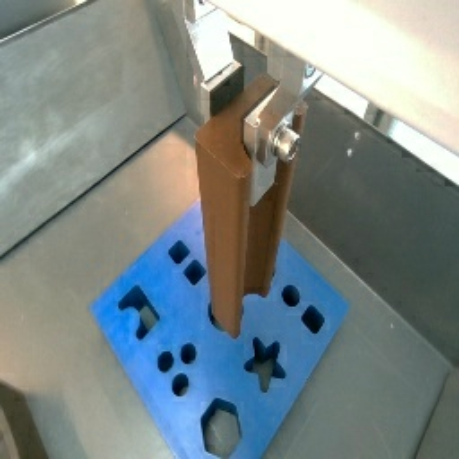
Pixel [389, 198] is 0.10 m above the table.
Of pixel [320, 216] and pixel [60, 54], pixel [60, 54] is higher.
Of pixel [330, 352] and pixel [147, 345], pixel [330, 352] is lower.
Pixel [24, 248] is 0.00 m above the table.
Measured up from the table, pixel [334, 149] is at 0.11 m.
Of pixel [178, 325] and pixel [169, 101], pixel [169, 101] is lower.
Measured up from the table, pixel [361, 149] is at 0.12 m.
